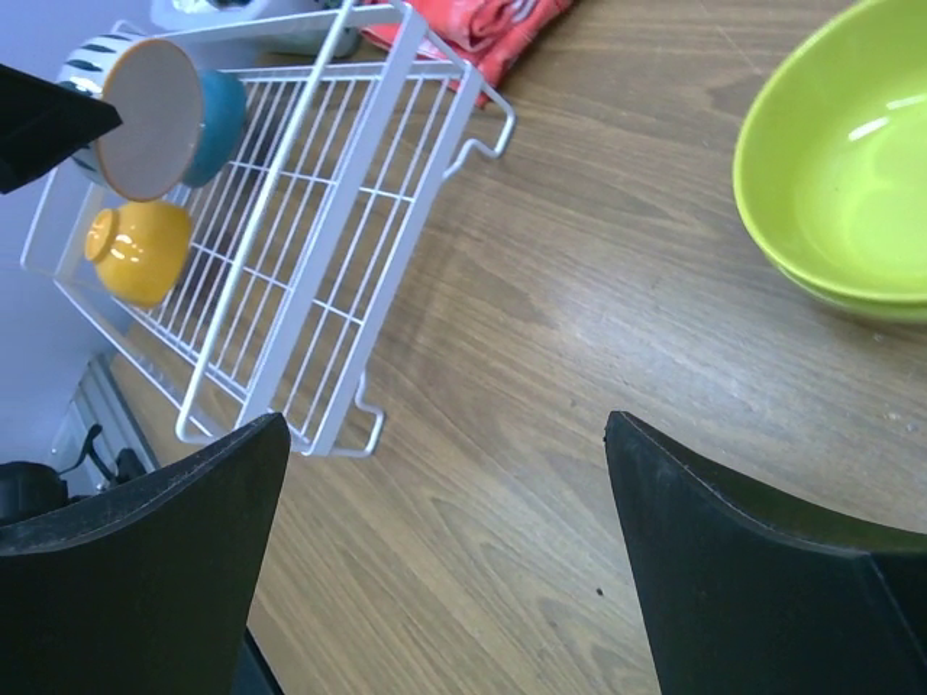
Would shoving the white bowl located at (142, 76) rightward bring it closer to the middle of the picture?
Yes
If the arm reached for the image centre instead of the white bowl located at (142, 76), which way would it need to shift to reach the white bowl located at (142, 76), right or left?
Left
